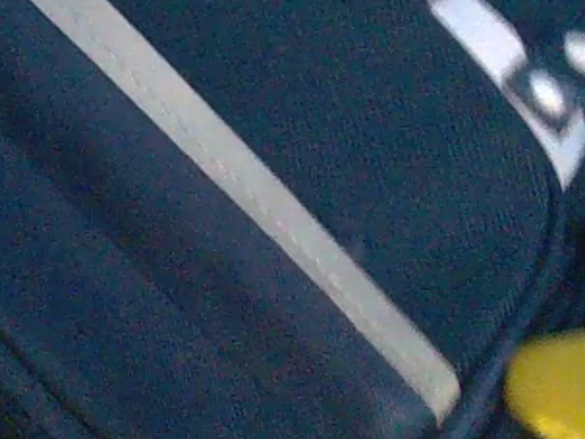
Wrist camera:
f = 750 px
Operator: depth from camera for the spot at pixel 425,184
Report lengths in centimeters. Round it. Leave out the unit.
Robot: 19
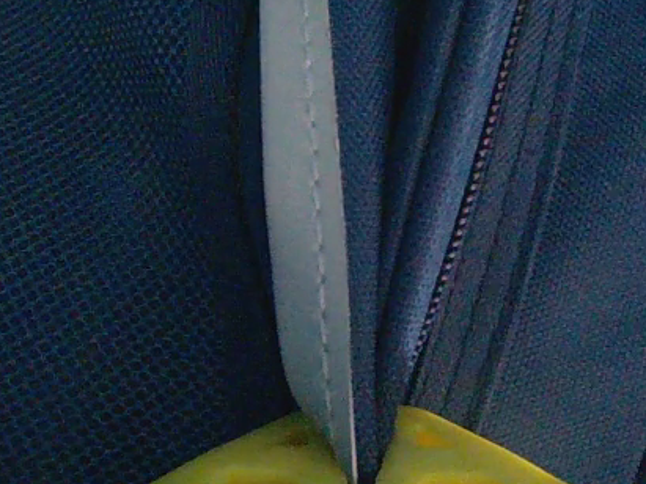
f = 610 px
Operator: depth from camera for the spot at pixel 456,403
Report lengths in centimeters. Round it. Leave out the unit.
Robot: 10
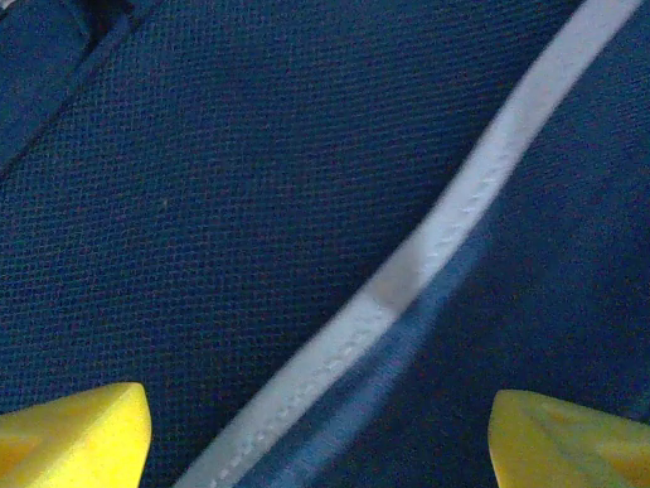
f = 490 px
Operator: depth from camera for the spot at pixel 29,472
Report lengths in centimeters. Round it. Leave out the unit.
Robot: 6
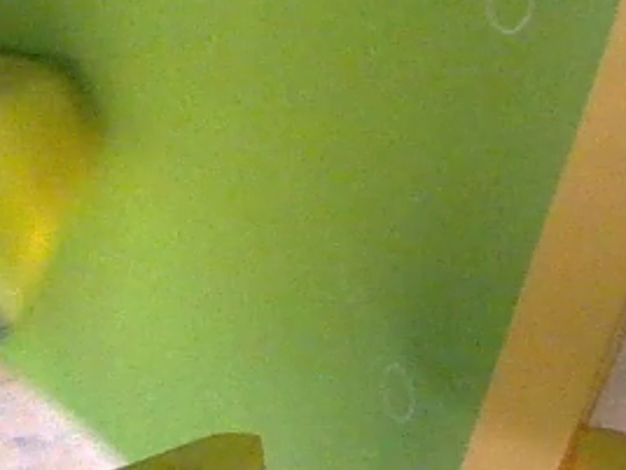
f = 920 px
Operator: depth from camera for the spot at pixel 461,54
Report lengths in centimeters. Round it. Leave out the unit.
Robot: 11
